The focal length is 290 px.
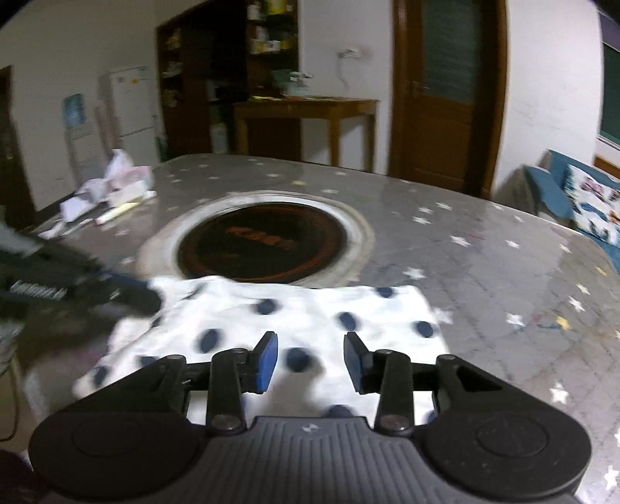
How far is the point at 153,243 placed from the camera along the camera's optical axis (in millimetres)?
377

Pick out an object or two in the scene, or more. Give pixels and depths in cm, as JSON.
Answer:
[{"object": "wooden door", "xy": [446, 93], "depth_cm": 175.9}, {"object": "worktop", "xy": [484, 248], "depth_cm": 35.0}, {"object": "round black cooking plate", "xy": [264, 244], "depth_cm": 37.1}]

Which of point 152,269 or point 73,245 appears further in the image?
point 73,245

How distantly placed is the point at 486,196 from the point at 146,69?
3.839 m

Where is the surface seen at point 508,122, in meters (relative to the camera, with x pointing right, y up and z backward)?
(1.392, 1.022, -1.445)

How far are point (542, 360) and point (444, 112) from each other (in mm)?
2282

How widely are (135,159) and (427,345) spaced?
3.639m

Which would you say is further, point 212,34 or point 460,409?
point 212,34

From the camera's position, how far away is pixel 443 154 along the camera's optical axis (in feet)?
6.627

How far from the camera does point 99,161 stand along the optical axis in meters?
2.636

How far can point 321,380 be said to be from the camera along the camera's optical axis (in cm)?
17.6

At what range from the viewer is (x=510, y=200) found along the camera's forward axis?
169.7 cm

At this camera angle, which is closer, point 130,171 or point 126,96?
point 130,171

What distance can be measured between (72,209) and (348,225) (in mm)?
575

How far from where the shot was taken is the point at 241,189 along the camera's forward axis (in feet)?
1.753

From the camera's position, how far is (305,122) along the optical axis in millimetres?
2283

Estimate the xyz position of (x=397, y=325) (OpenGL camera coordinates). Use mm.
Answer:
(68, -43, -210)

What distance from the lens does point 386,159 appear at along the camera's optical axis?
6.995 feet
